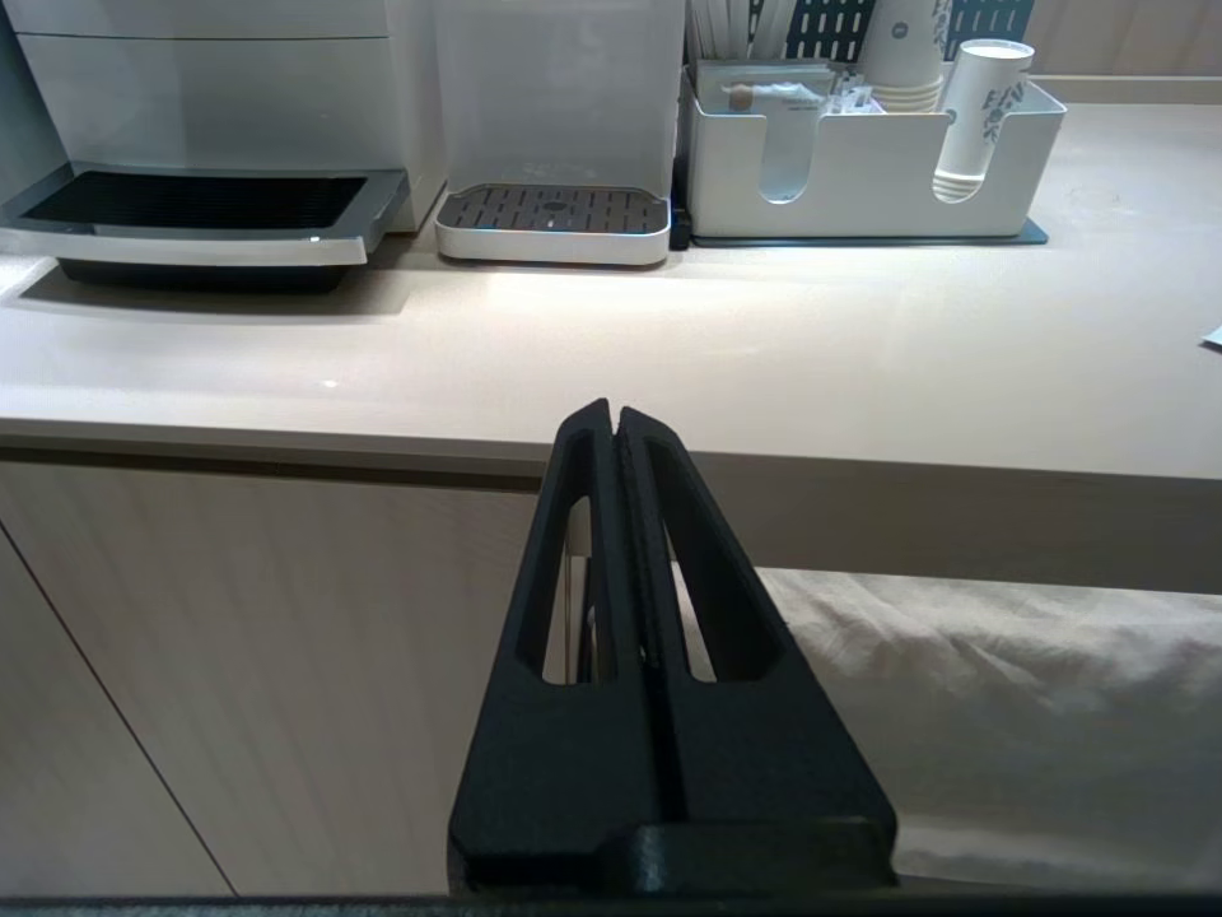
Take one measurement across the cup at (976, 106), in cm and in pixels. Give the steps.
Physical size ≈ 4.9 cm
Endpoints: (943, 95), (1004, 115)
Apparent size = √((1004 - 943)² + (115 - 95)²) = 64 px
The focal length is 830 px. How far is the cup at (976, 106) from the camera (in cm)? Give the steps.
Depth = focal length × physical size / apparent size = 830 × 4.9 / 64 = 63.5 cm
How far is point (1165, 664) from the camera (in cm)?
74.7
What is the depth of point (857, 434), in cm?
49.6
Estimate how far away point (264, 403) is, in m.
0.532
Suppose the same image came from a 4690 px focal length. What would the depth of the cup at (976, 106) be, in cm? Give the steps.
Depth = focal length × physical size / apparent size = 4690 × 4.9 / 64 = 359.1 cm
